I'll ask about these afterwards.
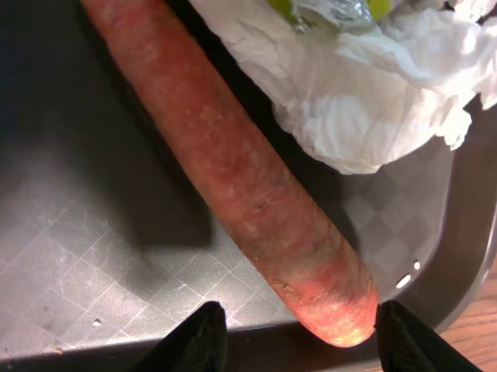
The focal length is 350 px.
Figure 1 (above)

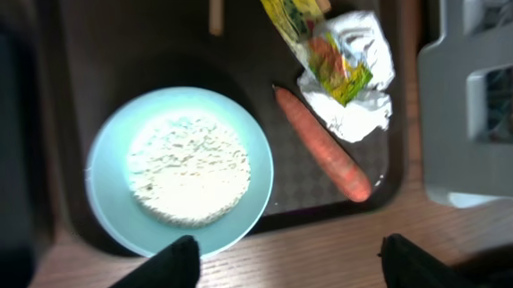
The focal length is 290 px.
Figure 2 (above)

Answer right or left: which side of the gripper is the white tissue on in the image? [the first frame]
right
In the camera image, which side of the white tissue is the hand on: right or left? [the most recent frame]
left
